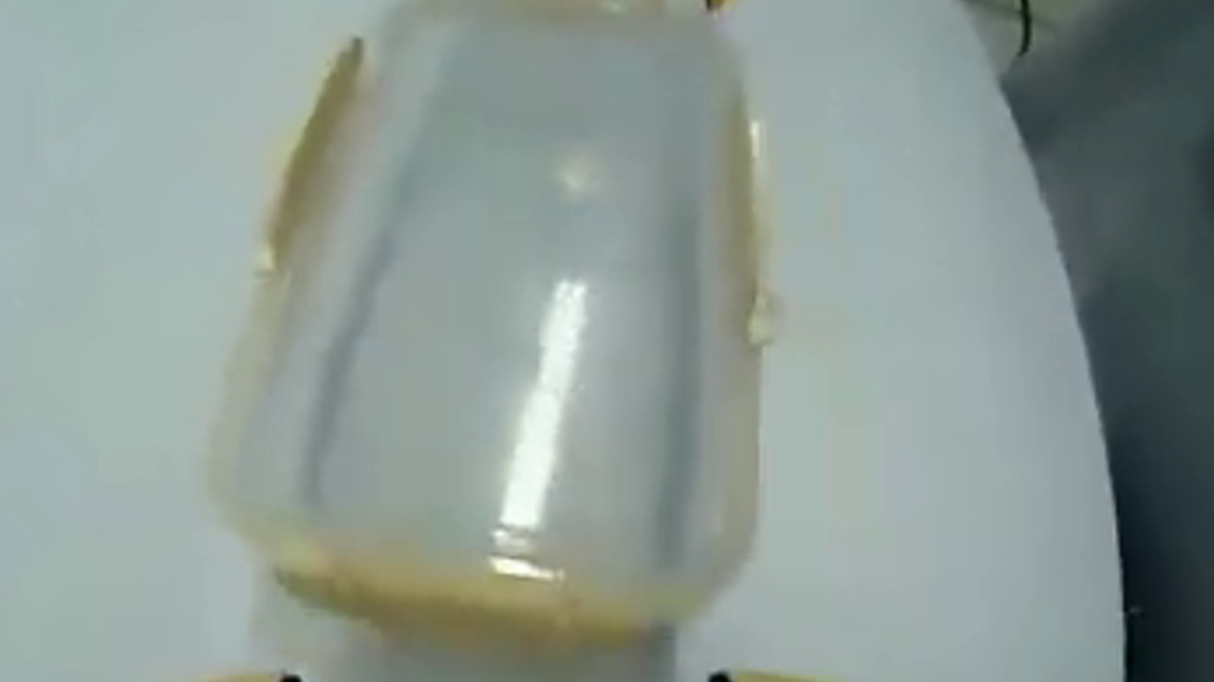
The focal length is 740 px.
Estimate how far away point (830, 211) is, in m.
0.264
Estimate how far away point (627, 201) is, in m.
0.263
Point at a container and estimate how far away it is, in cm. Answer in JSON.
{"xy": [488, 428], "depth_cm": 21.9}
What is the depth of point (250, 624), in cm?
18.8
